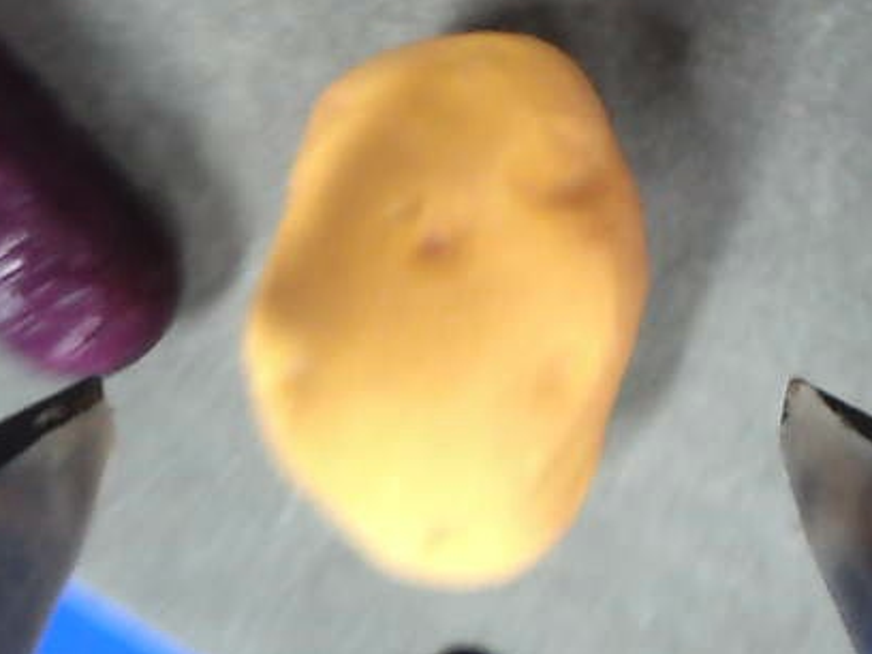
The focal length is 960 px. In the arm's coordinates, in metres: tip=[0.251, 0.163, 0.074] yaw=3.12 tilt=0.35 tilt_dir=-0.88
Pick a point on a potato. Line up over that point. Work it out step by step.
Potato: pixel (452, 300)
Where the gripper would land: (460, 391)
Gap right in the image ~ -0.001 m
Gap up in the image ~ 0.013 m
Image right, in the arm's axes = (cos(yaw), sin(yaw)) = (cos(3.12), sin(3.12)) = (-1.000, 0.022)
Image up, in the arm's axes = (-sin(yaw), cos(yaw)) = (-0.022, -1.000)
Move = gap right * image right + gap up * image up = -0.001 * (-1.000, 0.022) + 0.013 * (-0.022, -1.000) = (0.001, -0.013) m
New position = tip + move = (0.251, 0.163) + (0.001, -0.013) = (0.252, 0.150) m
Length of the move = sqrt(0.001**2 + (-0.013)**2) = 0.013 m
Lined up already (within 0.02 m)? 0.013 < 0.02, so yes
